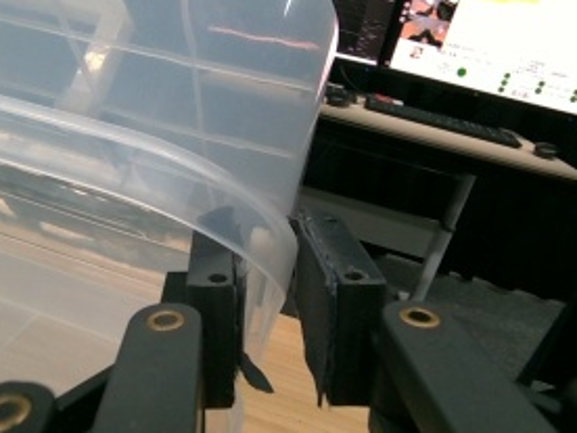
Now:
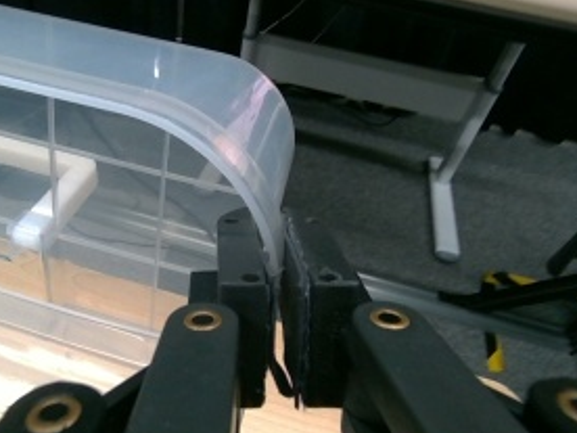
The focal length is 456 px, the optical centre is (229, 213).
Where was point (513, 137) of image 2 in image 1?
[471, 282]
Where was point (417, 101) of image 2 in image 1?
[384, 237]
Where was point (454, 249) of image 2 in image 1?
hidden
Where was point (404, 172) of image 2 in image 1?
hidden
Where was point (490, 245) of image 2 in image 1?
hidden
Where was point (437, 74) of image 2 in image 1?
[400, 214]
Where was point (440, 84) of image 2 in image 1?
[402, 223]
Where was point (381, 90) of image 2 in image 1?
[352, 226]
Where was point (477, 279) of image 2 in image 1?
hidden
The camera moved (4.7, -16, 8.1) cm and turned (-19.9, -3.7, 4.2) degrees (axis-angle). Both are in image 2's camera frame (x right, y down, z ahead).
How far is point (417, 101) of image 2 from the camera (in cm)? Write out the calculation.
Match in image 1: (384, 237)
Lens distortion: small
Without the rotation = (384, 237) rotated by (19.9, 3.7, -4.2) degrees = (422, 59)
Parallax in y = 59 - 101 = -42 px
Pixels from centre = 59 - 213 = -154 px
Depth = (focal length * move down - pixels from centre * move ahead) / parallax = (456 * (-16) - (-154) * 8.1) / (-42) = (-7296 - (-1247.4)) / (-42) = -6048.6 / (-42) = 144.0 cm
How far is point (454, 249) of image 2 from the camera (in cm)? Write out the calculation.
Match in image 1: hidden, so can't triangulate
Depth by eye: about 134.2 cm
